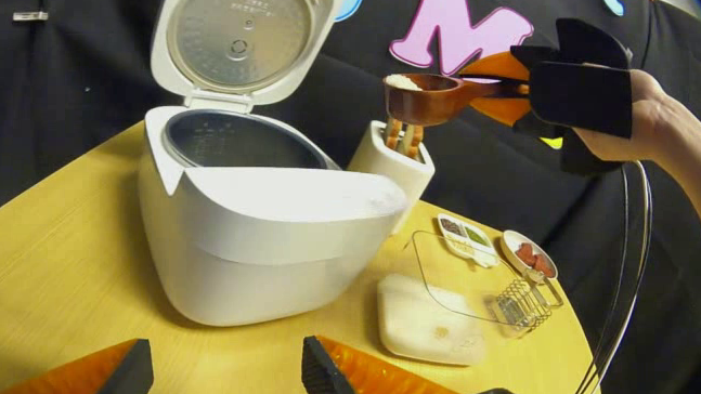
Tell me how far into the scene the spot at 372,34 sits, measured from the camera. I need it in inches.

About 29.5in.

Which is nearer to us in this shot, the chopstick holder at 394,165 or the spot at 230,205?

The spot at 230,205.

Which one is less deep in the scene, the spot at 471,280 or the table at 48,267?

The table at 48,267.

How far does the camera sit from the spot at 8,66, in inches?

About 17.8in.

